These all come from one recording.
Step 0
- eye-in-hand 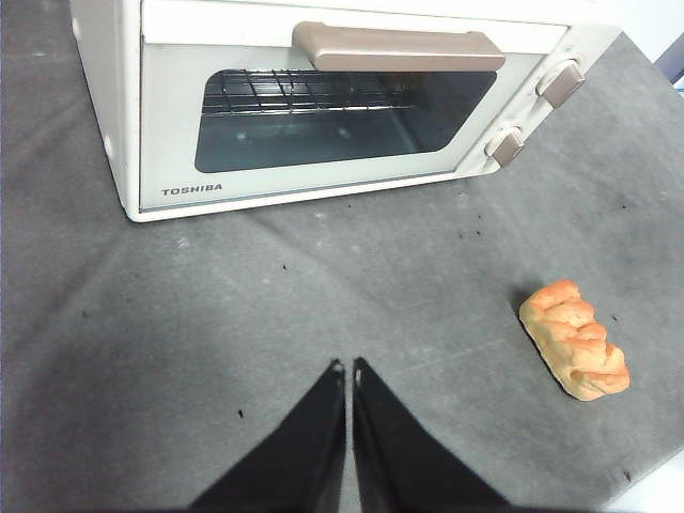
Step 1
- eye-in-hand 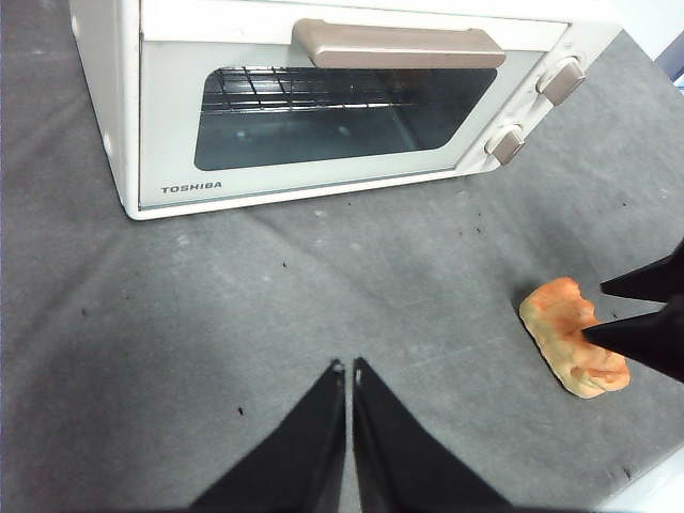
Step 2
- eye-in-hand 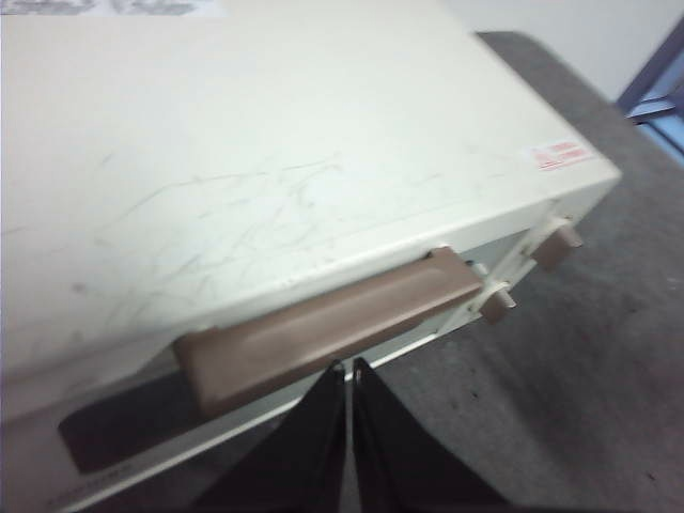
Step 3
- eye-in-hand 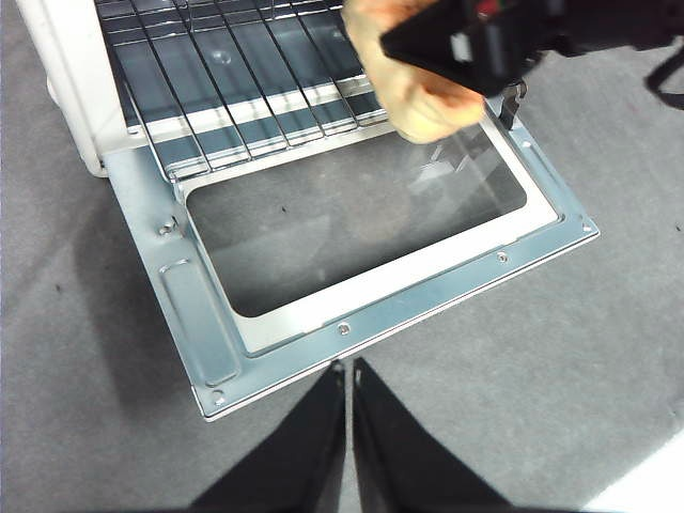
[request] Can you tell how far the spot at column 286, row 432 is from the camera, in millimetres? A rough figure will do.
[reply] 84 mm
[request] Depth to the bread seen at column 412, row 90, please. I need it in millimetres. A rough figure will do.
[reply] 275 mm
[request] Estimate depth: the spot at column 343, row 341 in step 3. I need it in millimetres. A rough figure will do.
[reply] 270 mm
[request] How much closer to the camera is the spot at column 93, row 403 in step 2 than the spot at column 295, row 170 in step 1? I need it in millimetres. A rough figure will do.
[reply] 195 mm
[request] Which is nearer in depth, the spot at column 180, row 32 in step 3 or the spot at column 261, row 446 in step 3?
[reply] the spot at column 261, row 446 in step 3
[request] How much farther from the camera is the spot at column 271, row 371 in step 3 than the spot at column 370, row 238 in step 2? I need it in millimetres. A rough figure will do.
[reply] 43 mm
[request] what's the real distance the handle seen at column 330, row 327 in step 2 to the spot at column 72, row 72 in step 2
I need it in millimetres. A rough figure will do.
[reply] 164 mm
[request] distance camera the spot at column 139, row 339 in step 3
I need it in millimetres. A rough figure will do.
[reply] 285 mm
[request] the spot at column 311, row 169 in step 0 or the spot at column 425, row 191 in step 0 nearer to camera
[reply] the spot at column 311, row 169 in step 0
